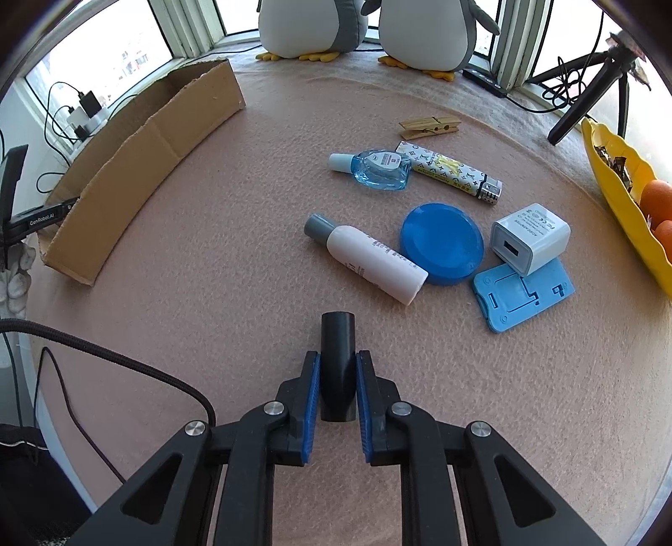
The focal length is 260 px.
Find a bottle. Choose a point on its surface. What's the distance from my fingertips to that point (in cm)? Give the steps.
Where the fingertips would meet: at (339, 363), depth ≈ 12.9 cm
Bottle: at (366, 263), depth ≈ 13.0 cm
Ahead = object depth - fingertip depth = 13.0 - 12.9 = 0.1 cm
Right of the fingertips ≈ 1.3 cm
Down from the fingertips ≈ -5.1 cm
Straight-line distance = √(ahead² + right² + down²) = √(0.1² + 1.3² + (-5.1)²) = 5.3 cm
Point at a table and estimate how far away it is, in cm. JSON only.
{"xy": [252, 168], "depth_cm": 18.2}
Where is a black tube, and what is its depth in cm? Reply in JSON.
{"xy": [337, 370], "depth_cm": 11.4}
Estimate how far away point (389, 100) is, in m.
0.204
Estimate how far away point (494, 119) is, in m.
0.194
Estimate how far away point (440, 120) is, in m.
0.172
